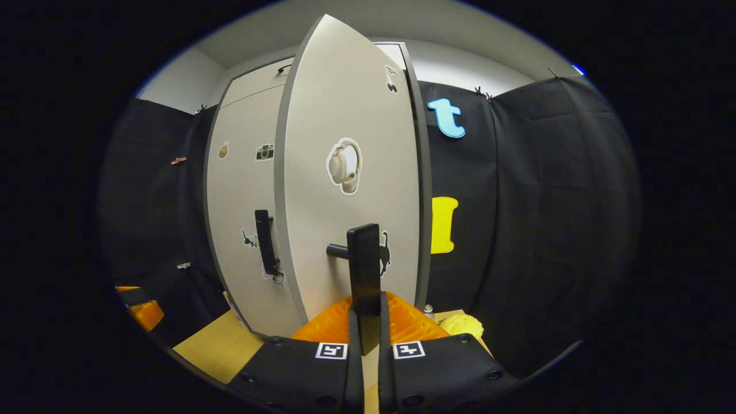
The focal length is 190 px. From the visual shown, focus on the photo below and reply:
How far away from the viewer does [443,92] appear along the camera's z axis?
829mm

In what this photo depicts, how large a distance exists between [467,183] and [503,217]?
29.9 centimetres

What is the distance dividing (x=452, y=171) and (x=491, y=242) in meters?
0.515

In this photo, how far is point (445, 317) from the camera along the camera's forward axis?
645 mm

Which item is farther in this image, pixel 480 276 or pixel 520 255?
pixel 480 276

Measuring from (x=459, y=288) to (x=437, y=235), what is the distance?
1.381ft

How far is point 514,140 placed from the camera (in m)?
0.702

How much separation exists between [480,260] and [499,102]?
112.0cm

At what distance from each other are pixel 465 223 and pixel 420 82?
981 millimetres

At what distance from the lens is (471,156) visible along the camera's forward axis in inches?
33.06

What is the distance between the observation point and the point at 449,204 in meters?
0.854

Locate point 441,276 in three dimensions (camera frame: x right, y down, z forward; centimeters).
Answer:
(39.1, 39.9, 89.6)

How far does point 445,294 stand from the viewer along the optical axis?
2.985ft

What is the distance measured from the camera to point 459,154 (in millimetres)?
838

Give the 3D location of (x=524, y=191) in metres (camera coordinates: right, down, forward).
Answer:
(0.772, -0.112, 0.675)

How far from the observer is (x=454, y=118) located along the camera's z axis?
32.56 inches

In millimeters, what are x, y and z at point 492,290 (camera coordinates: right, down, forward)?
(717, 522, 809)

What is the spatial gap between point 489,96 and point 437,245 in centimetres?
116.6

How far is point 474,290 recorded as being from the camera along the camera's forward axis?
90.4 centimetres
